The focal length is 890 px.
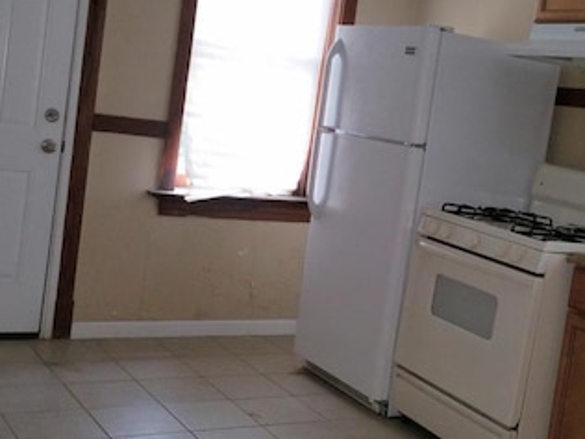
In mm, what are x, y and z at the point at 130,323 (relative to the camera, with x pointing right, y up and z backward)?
(-818, -523, -4596)

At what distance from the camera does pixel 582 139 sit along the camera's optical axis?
12.7ft

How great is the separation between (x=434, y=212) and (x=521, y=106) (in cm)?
67

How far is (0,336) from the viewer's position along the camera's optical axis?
4.33m

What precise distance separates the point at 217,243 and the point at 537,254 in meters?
2.07

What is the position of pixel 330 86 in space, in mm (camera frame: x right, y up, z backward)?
(182, 640, -4222)

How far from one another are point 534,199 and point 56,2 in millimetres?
2374

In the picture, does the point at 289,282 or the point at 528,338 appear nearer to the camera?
the point at 528,338

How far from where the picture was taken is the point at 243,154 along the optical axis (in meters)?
4.74

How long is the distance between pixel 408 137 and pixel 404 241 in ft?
1.44

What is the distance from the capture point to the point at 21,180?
424 centimetres

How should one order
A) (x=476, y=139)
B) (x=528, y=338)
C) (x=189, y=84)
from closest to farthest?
(x=528, y=338) → (x=476, y=139) → (x=189, y=84)

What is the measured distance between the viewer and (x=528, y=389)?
10.5 feet

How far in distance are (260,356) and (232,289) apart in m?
0.46

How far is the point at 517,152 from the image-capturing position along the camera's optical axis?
3.89 m

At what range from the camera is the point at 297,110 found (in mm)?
4816

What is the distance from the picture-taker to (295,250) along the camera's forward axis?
16.2 ft

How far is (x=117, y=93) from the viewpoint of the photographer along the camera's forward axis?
14.4 ft

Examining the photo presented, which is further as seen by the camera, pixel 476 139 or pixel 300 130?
pixel 300 130

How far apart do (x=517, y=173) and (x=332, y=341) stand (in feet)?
3.76

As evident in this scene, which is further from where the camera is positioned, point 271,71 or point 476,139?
point 271,71

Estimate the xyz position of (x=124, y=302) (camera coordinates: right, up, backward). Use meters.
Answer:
(-0.84, -0.42, -4.57)

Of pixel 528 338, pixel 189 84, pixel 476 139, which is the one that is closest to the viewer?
pixel 528 338
